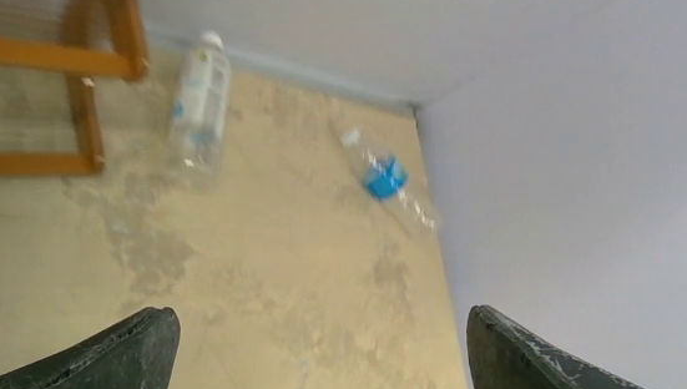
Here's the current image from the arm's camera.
Input: farther from camera: the point at <424, 161> than the point at <641, 129>?
Output: Yes
Input: Work out how much farther the point at <531, 319> lies from the camera than the point at <96, 121> does. Roughly is fine. Answer in a sentence.
Output: How much farther the point at <531, 319> is than the point at <96, 121> from the camera: 0.30m.
Input: How far is the point at <96, 121> away from the point at <531, 319>? Roughly is fine. Answer in a sentence.
Output: distance from the point at <96, 121> to the point at <531, 319> is roughly 0.70m
Input: Which sits in front relative to the camera, the point at <550, 312> or the point at <155, 202>? Answer in a sentence.
Output: Checking the point at <550, 312> against the point at <155, 202>, the one with less depth is the point at <155, 202>.
Input: The point at <600, 148> — depth? Roughly is fine. Answer in a sentence.
Output: The point at <600, 148> appears at a camera distance of 0.81m.
